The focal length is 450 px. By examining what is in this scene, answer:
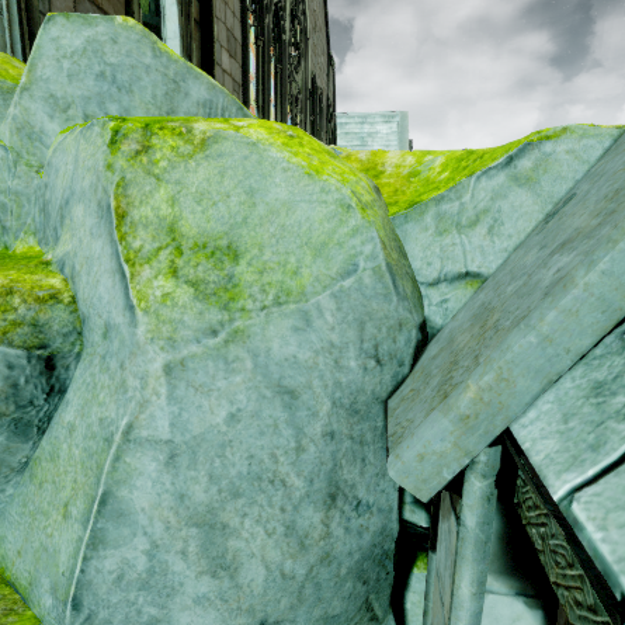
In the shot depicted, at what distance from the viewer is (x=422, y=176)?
3.11 m

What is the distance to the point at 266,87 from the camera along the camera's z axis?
39.2ft

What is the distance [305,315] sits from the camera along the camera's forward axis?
1840mm

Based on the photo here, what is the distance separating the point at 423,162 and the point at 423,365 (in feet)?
5.83

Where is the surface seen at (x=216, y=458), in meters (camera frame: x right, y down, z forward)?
(-0.39, 0.59, 1.80)

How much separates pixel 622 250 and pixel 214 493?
1.65 m

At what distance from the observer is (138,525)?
1.74 metres

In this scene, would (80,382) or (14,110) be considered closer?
(80,382)

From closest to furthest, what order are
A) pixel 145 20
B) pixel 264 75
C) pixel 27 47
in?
pixel 27 47, pixel 264 75, pixel 145 20

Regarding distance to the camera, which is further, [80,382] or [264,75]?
[264,75]

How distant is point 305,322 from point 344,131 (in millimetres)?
39309

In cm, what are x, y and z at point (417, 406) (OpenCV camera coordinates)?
(40, 36, 171)

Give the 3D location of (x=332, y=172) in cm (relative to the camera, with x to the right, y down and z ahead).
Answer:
(9, -66, 212)

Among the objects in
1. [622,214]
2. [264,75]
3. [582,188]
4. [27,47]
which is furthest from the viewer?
[264,75]

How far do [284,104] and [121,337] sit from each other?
1395cm

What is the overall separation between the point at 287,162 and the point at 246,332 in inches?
33.5

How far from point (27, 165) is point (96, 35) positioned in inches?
45.2

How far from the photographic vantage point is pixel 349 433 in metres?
2.02

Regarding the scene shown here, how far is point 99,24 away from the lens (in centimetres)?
346

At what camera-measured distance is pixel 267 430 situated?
1837 millimetres

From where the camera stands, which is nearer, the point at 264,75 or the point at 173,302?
the point at 173,302

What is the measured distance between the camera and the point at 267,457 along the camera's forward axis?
185cm

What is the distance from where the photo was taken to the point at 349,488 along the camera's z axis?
208 centimetres
